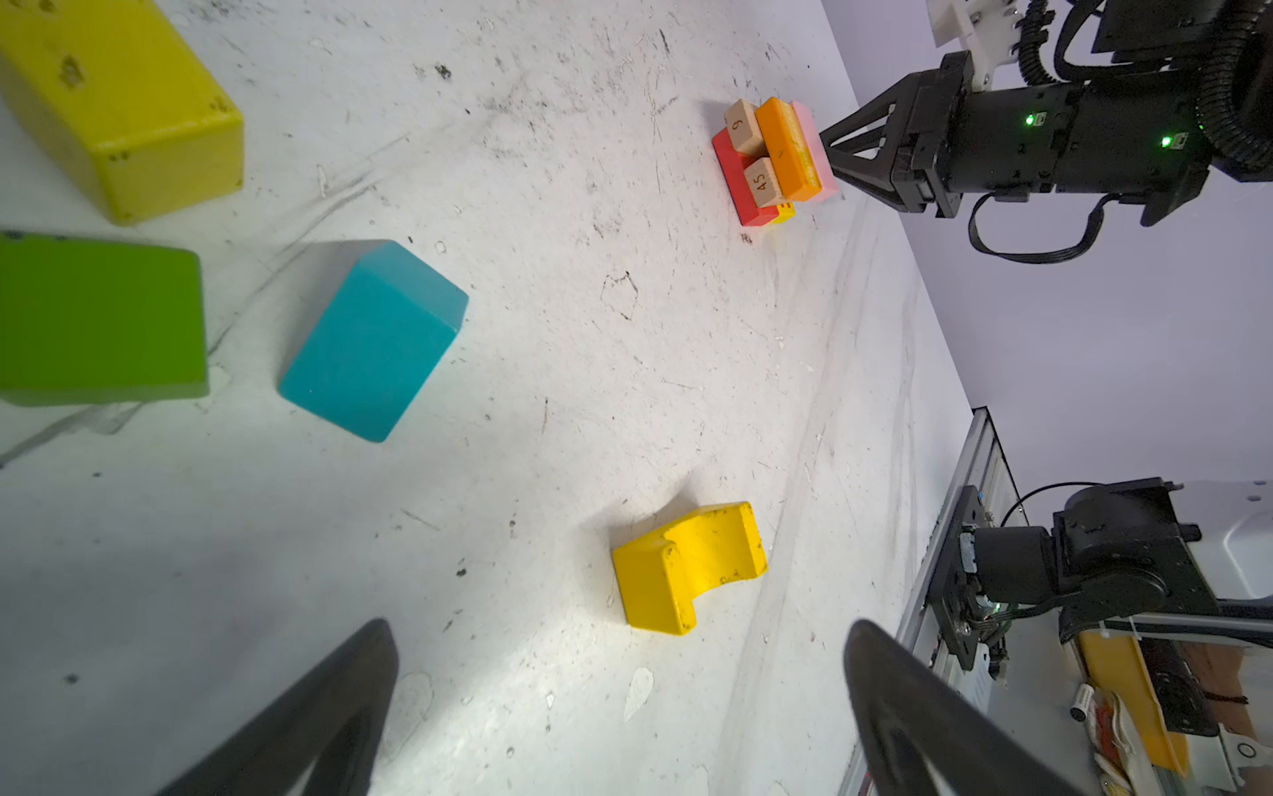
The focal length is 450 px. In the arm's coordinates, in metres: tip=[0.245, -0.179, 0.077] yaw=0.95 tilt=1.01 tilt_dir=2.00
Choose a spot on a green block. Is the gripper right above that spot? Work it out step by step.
Green block: pixel (99, 305)
Where the gripper would land: (493, 626)
Error right in the image ~ -0.100 m
Error up in the image ~ 0.064 m
Image right, in the arm's axes = (cos(yaw), sin(yaw)) = (cos(0.95), sin(0.95)) = (0.582, 0.813)
Image up, in the arm's axes = (-sin(yaw), cos(yaw)) = (-0.813, 0.582)
Move = error right * image right + error up * image up = -0.100 * (0.582, 0.813) + 0.064 * (-0.813, 0.582) = (-0.110, -0.044) m
Target = tip + move = (0.245, -0.179) + (-0.110, -0.044) = (0.135, -0.223) m
Length of the move = sqrt((-0.110)**2 + (-0.044)**2) = 0.118 m
Lined up (within 0.02 m)? 0.118 >= 0.02, so no
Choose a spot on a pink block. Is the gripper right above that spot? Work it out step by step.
Pink block: pixel (824, 192)
Where the gripper would land: (493, 626)
Error right in the image ~ 0.193 m
Error up in the image ~ 0.239 m
Image right, in the arm's axes = (cos(yaw), sin(yaw)) = (cos(0.95), sin(0.95)) = (0.582, 0.813)
Image up, in the arm's axes = (-sin(yaw), cos(yaw)) = (-0.813, 0.582)
Move = error right * image right + error up * image up = 0.193 * (0.582, 0.813) + 0.239 * (-0.813, 0.582) = (-0.082, 0.296) m
Target = tip + move = (0.245, -0.179) + (-0.082, 0.296) = (0.163, 0.117) m
Length of the move = sqrt((-0.082)**2 + 0.296**2) = 0.307 m
Lined up (within 0.02 m)? 0.307 >= 0.02, so no
